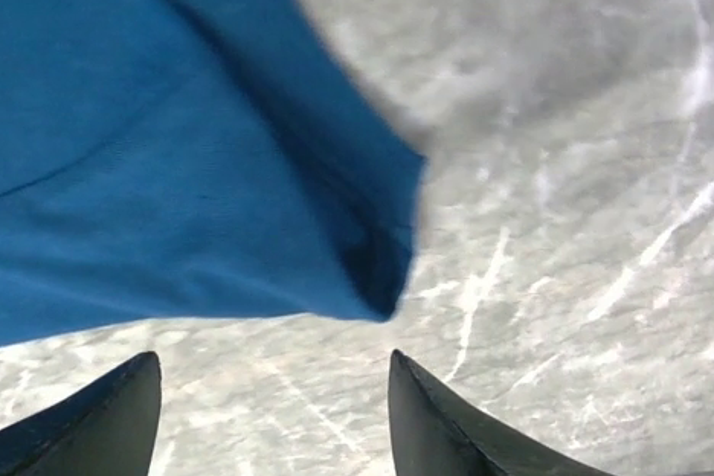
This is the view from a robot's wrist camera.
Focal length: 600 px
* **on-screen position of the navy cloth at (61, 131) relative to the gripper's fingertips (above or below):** Above.
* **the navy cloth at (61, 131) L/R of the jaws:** Left.
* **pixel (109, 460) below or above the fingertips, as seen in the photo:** Below.
